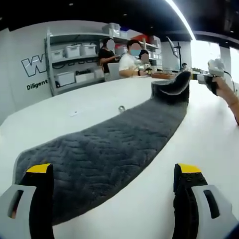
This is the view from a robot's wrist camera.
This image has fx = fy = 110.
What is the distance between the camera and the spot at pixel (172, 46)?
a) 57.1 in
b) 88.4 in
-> a
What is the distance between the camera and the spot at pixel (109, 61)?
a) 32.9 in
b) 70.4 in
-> b
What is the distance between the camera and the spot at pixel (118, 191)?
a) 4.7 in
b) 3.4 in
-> a
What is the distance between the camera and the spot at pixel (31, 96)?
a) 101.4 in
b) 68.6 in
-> b
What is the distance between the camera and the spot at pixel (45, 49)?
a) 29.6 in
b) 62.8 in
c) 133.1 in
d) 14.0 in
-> b
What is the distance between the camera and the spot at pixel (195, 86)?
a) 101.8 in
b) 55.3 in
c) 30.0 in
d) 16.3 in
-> c
